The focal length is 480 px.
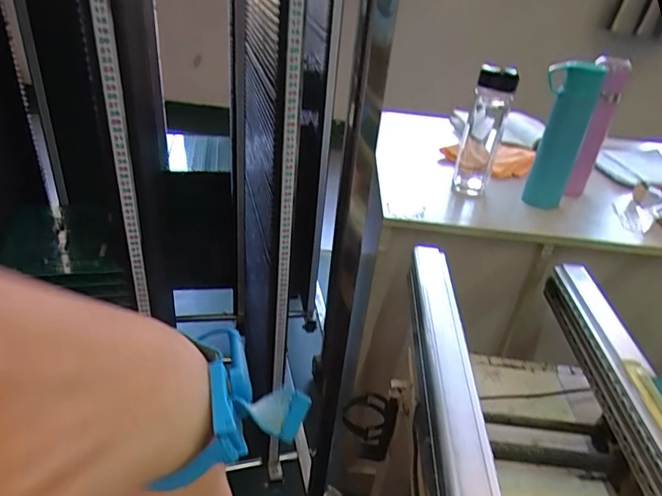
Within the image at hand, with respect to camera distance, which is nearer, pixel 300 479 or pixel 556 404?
pixel 556 404

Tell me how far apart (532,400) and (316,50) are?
82.3 centimetres

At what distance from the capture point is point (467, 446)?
45.2cm

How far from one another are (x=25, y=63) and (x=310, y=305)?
873 millimetres

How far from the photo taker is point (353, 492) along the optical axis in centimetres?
114.0

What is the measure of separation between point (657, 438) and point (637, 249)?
0.466 m

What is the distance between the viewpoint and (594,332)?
632 millimetres

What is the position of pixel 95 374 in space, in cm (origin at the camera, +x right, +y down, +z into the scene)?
(-6.7, 3.6, 13.7)

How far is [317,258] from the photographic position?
132.5 cm

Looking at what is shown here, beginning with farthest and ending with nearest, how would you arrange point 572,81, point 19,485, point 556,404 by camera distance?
point 572,81
point 556,404
point 19,485

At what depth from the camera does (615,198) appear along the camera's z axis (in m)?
1.075

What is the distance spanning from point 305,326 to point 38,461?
128.0 centimetres

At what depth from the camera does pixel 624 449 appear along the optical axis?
0.540 m

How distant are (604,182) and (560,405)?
25.23 inches

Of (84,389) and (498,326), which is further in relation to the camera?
(498,326)

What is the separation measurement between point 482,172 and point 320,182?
403 mm

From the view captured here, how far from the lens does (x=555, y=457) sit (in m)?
0.555

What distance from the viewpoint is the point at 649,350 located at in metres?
0.991

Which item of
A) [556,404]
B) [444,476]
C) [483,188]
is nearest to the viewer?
[444,476]

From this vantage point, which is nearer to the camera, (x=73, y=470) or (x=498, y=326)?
(x=73, y=470)

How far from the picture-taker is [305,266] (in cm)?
135.3

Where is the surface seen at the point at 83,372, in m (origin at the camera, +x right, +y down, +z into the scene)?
(-0.068, 0.034, 0.133)

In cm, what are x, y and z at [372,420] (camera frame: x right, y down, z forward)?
(6.8, 28.5, 79.9)
